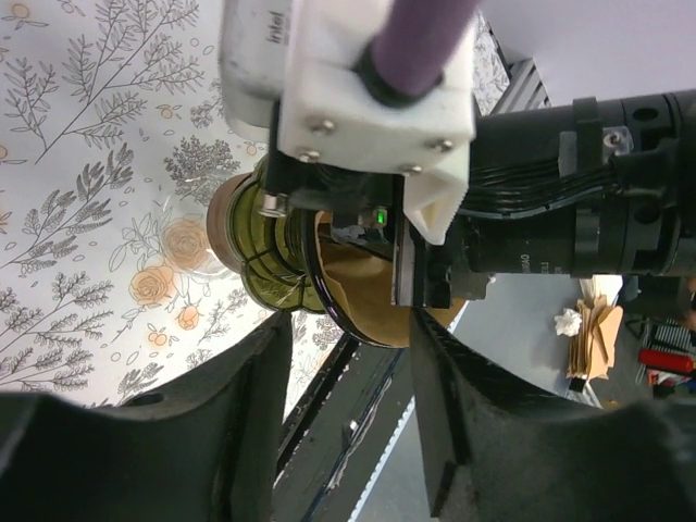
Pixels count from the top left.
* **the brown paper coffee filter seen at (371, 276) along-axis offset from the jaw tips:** 1.5in
